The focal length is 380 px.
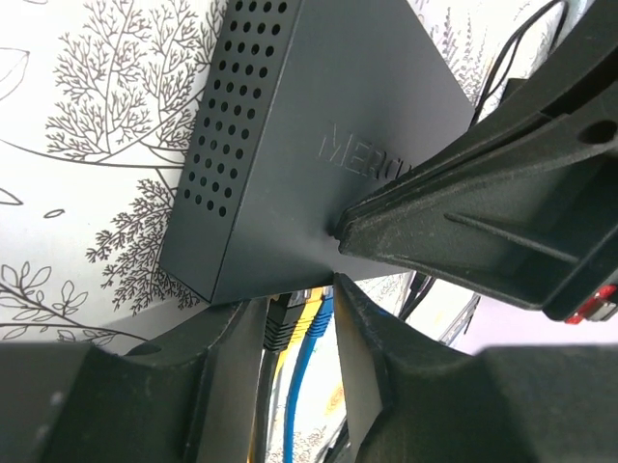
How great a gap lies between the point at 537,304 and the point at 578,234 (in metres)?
0.03

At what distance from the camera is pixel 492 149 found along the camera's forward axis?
0.407 feet

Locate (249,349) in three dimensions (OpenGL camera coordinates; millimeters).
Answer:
(-16, -35, -116)

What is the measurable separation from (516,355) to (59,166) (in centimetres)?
8.9

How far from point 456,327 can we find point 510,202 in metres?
0.62

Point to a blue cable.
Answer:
(298, 370)

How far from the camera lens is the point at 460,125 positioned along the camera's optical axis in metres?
0.20

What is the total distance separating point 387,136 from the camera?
0.462 ft

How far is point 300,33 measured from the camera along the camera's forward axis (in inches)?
3.53

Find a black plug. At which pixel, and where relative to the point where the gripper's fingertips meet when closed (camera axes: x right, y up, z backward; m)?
(279, 323), offset (-0.007, -0.018, -0.004)

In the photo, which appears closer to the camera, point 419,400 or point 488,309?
point 419,400

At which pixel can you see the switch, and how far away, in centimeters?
[319,125], 10.7 centimeters

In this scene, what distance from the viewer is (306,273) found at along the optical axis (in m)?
0.13

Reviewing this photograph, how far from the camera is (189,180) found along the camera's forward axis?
103 mm

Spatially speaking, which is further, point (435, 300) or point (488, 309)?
point (488, 309)

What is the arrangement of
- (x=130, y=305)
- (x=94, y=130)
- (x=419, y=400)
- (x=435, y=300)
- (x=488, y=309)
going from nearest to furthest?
(x=419, y=400) < (x=94, y=130) < (x=130, y=305) < (x=435, y=300) < (x=488, y=309)

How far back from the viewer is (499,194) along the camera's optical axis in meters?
0.12

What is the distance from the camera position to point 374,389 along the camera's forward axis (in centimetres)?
7.2

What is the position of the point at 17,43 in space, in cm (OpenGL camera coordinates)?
(-5.1, 3.5, -6.8)

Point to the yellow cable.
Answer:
(307, 313)

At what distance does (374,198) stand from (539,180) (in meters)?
0.05
